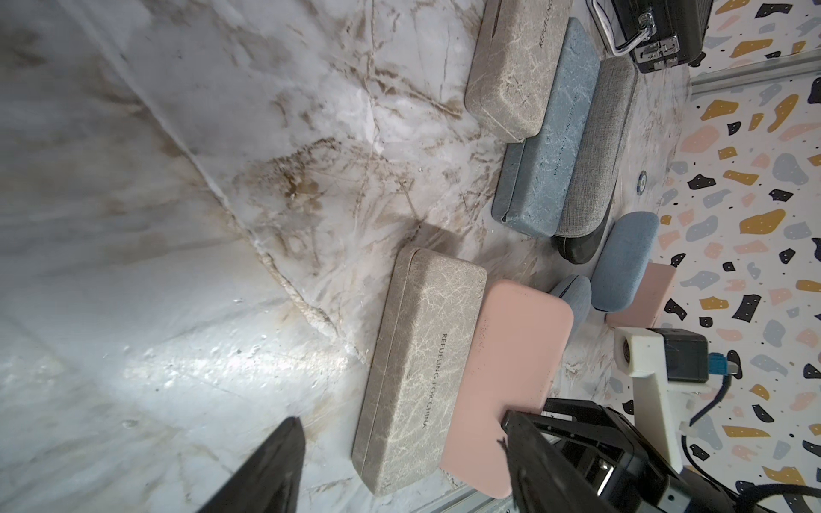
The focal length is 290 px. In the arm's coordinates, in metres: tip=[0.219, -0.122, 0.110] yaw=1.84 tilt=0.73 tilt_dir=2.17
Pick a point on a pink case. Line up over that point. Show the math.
Pink case: pixel (507, 378)
Where the gripper would land: (297, 325)
Error right in the picture: about 0.142 m
Error up in the picture: about -0.067 m
Picture right, in the arm's axes = (cos(yaw), sin(yaw)) = (cos(1.84), sin(1.84)) = (-0.266, 0.964)
Picture up, in the arm's axes = (-sin(yaw), cos(yaw)) = (-0.964, -0.266)
Move = error right * picture right + error up * picture up = 0.142 * (-0.266, 0.964) + (-0.067) * (-0.964, -0.266) = (0.027, 0.155) m
Target = tip + move = (0.219, -0.122) + (0.027, 0.155) = (0.246, 0.033) m
Distance to move = sqrt(0.027^2 + 0.155^2) = 0.157 m
Lined up before moving (within 0.02 m)? 0.157 >= 0.02, so no
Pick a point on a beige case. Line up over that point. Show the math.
Beige case: pixel (421, 364)
Where the gripper would land: (297, 325)
Error right in the picture: about 0.065 m
Error up in the picture: about -0.034 m
Picture right, in the arm's axes = (cos(yaw), sin(yaw)) = (cos(1.84), sin(1.84)) = (-0.266, 0.964)
Picture up, in the arm's axes = (-sin(yaw), cos(yaw)) = (-0.964, -0.266)
Move = error right * picture right + error up * picture up = 0.065 * (-0.266, 0.964) + (-0.034) * (-0.964, -0.266) = (0.015, 0.072) m
Target = tip + move = (0.219, -0.122) + (0.015, 0.072) = (0.234, -0.050) m
Distance to move = sqrt(0.015^2 + 0.072^2) = 0.074 m
Lined up before moving (within 0.02 m)? 0.074 >= 0.02, so no
